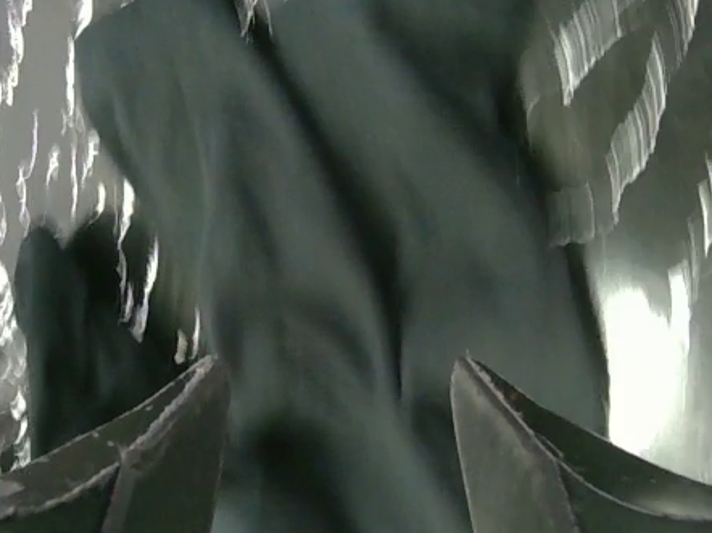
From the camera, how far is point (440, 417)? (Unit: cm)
26.4
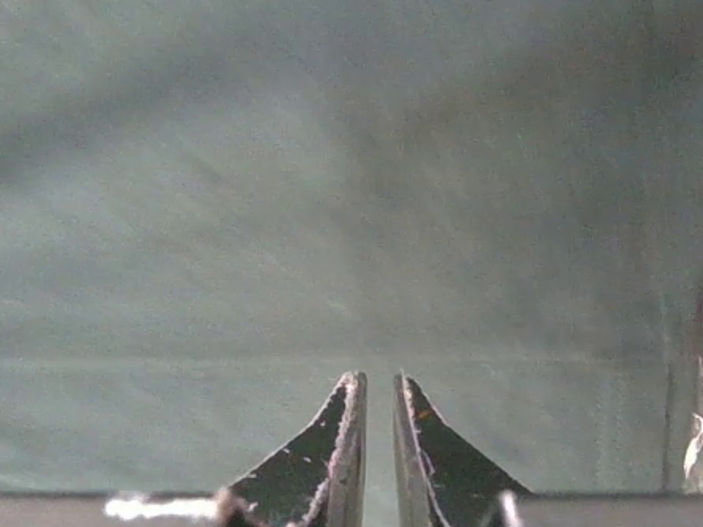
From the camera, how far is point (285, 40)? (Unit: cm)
18.7
